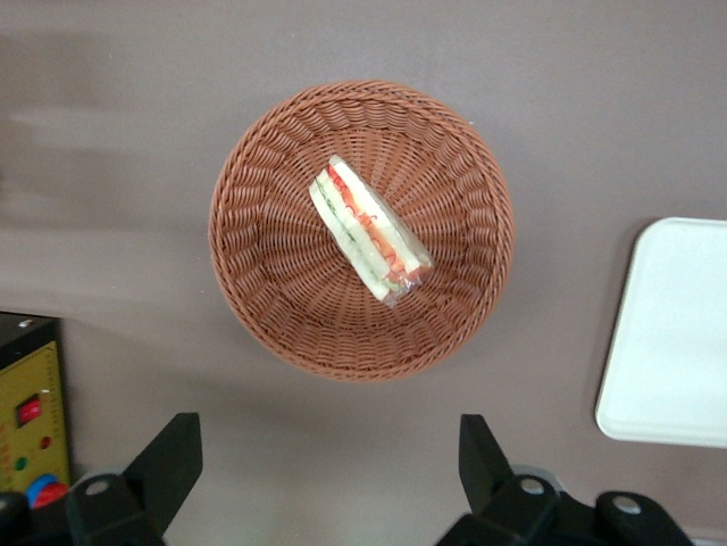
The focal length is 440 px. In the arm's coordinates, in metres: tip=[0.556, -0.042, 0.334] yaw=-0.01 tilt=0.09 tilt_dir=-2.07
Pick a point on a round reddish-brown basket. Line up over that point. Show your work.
Round reddish-brown basket: pixel (289, 283)
Spot straight below the gripper: (360, 280)
Offset right in the image ≈ -0.085 m
Offset up in the image ≈ -0.031 m
Image right, in the arm's axes = (cos(yaw), sin(yaw)) = (cos(-0.01), sin(-0.01)) = (1.000, -0.010)
Image up, in the arm's axes = (-sin(yaw), cos(yaw)) = (0.010, 1.000)
Move = offset right × image right + offset up × image up = -0.085 × (1.000, -0.010) + (-0.031) × (0.010, 1.000) = (-0.085, -0.030) m
New position = tip + move = (0.556, -0.042) + (-0.085, -0.030) = (0.471, -0.072) m
Distance to move = √((-0.085)² + (-0.030)²) = 0.090 m
Already lined up (within 0.02 m)? 0.090 ≥ 0.02, so no
